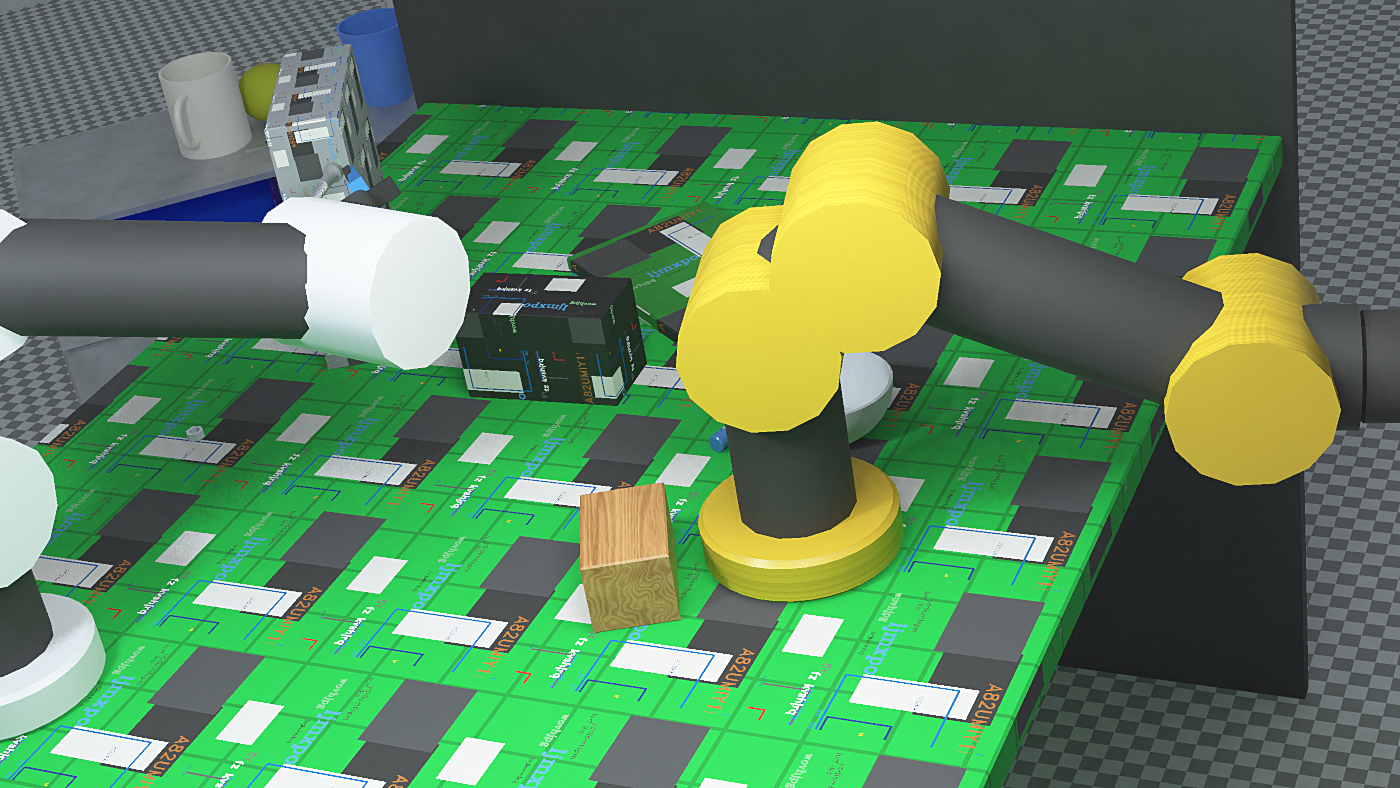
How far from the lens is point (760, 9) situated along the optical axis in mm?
2203

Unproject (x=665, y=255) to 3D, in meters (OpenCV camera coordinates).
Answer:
(-0.030, -0.121, 2.013)

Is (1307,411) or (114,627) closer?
(1307,411)

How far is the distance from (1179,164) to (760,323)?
0.713 m

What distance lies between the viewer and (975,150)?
212.7cm

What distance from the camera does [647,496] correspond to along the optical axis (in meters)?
1.605

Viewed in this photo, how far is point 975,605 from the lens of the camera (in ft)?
5.028

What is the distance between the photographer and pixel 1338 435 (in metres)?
2.782

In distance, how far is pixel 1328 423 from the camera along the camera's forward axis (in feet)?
4.762

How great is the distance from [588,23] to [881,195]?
0.929 metres

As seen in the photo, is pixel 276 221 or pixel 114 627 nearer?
pixel 276 221

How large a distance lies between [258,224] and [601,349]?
14.38 inches

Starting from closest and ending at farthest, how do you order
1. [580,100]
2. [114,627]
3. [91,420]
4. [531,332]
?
[114,627], [531,332], [91,420], [580,100]

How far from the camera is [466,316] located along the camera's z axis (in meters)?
1.830

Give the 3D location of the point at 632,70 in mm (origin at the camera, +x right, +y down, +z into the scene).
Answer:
(-68, -324, 2299)

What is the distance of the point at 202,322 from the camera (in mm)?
1499

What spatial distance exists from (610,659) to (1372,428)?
1.525 metres
